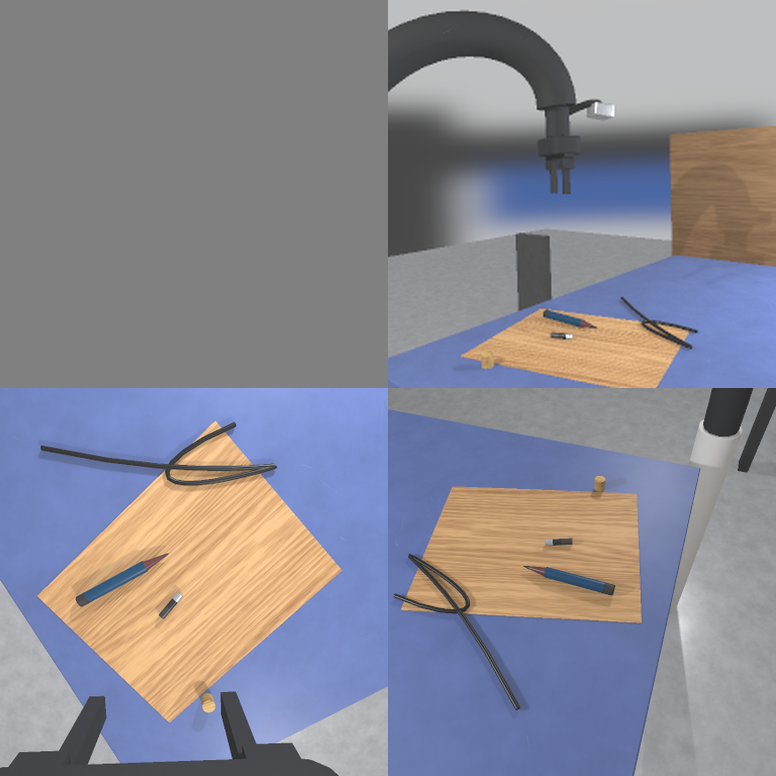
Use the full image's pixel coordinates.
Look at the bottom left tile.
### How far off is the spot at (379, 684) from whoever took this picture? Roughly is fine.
I'd say 47 cm.

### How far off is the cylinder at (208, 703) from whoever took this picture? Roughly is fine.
I'd say 43 cm.

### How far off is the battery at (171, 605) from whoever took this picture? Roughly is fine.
I'd say 41 cm.

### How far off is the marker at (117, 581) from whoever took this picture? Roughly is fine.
I'd say 40 cm.

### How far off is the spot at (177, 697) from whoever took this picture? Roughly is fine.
I'd say 44 cm.

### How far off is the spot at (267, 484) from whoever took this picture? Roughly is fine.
I'd say 41 cm.

